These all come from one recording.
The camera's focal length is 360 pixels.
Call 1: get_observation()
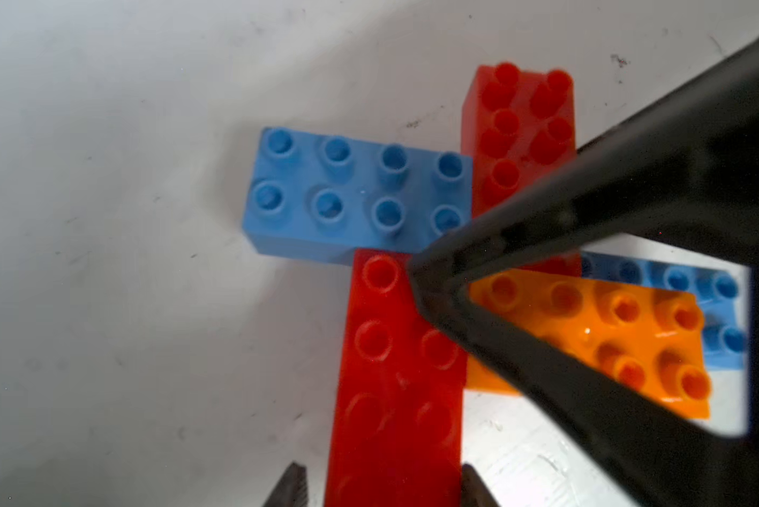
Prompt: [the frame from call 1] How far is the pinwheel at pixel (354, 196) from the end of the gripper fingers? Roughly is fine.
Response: 3 inches

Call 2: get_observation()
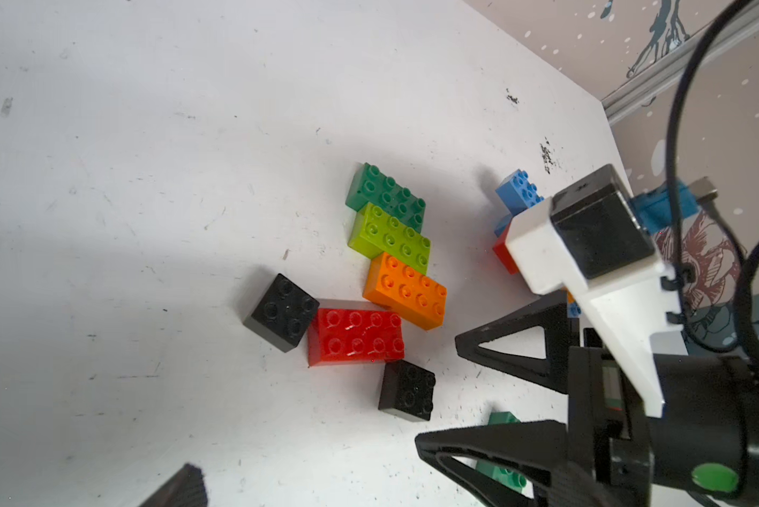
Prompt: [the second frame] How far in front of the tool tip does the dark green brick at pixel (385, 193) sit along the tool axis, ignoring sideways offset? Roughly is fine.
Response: 9 inches

